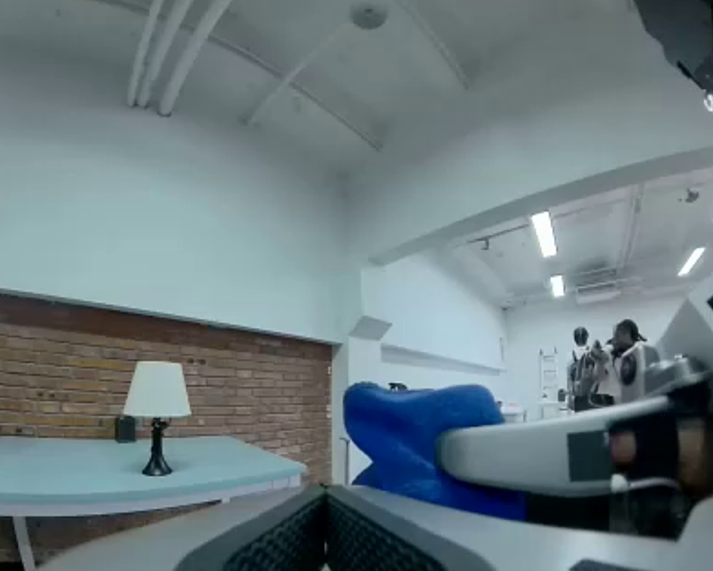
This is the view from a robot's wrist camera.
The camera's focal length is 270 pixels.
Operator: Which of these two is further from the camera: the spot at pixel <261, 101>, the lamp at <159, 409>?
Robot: The spot at pixel <261, 101>
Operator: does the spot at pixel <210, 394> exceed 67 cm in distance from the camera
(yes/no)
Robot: Yes
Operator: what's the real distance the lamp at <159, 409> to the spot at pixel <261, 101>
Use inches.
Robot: Approx. 89.7 in
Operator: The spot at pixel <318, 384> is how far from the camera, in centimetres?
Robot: Approx. 205.4 cm
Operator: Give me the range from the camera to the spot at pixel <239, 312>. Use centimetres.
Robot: Approx. 159.7 cm
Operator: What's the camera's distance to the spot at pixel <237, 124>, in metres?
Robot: Approx. 2.016 m
